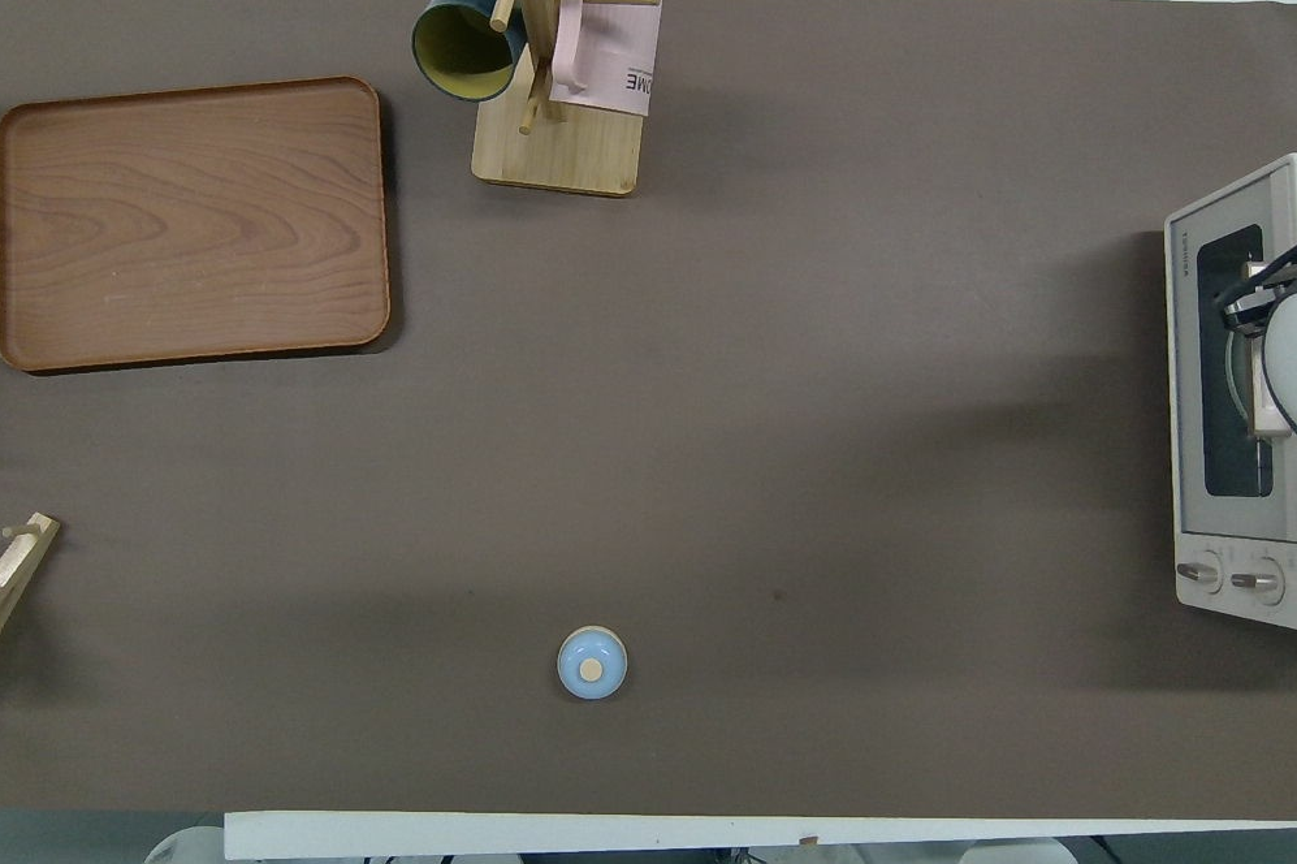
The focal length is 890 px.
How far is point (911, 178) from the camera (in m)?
0.875
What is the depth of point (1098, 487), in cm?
84.5
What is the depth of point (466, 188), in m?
0.876
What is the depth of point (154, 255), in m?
0.854
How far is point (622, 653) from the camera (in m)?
0.814
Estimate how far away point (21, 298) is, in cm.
85.2
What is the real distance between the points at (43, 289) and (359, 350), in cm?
30.9
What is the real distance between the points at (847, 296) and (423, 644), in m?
0.522
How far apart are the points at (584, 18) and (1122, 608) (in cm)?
71.6
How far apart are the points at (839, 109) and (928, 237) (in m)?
0.153
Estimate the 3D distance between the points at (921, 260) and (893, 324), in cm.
7.2
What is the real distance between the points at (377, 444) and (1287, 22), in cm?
98.3
